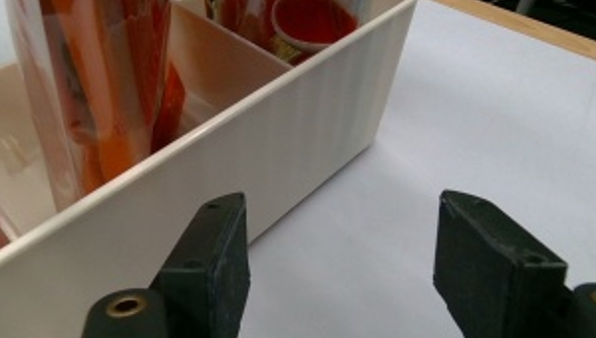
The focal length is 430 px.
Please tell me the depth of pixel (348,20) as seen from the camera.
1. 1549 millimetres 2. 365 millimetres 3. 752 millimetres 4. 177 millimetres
4
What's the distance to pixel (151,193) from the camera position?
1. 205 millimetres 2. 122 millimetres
2
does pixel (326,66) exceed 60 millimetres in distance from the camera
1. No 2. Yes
2
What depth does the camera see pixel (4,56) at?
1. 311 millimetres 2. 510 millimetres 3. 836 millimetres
1
